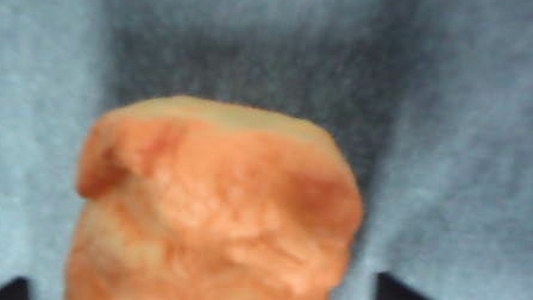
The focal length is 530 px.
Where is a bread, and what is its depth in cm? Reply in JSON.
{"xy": [209, 295], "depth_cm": 8.7}
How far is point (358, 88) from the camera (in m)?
0.120
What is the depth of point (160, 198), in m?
0.089
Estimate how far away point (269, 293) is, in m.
0.089
